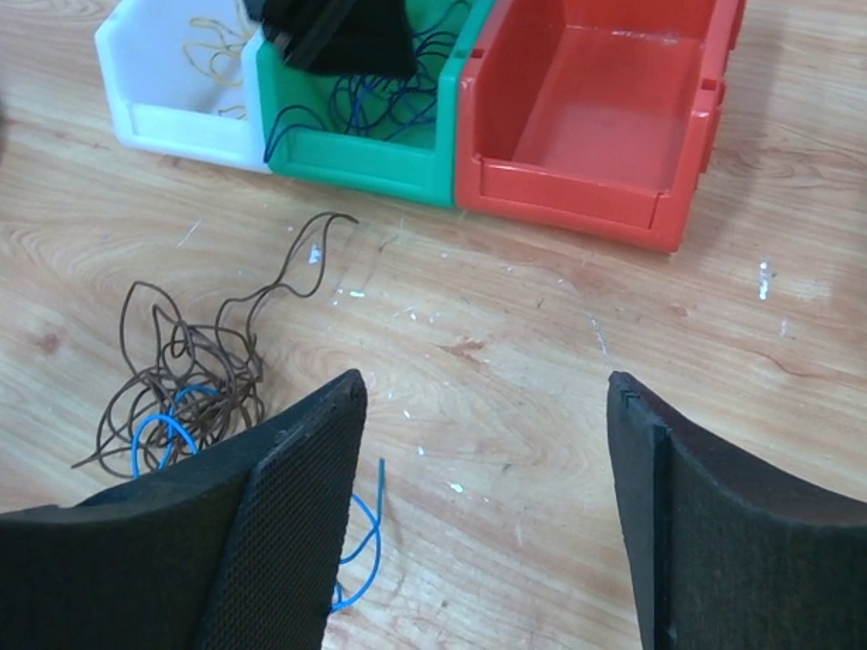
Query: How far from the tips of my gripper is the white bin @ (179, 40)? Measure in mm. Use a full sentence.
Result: The white bin @ (179, 40) is located 385 mm from the end effector's fingertips.
